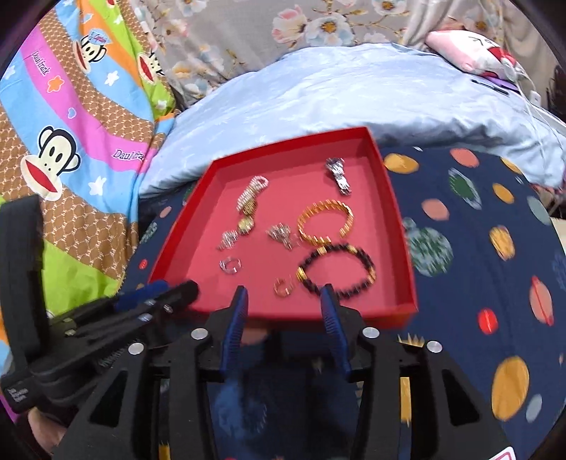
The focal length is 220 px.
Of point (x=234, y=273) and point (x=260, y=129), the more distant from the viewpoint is point (x=260, y=129).
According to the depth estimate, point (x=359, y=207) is 23.0 centimetres from the camera.
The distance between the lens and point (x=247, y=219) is 26.8 centimetres.
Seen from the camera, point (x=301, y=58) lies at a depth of 71.3 centimetres.
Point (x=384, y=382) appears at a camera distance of 5.0 centimetres.
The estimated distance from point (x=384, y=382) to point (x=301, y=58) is 105.8 centimetres.
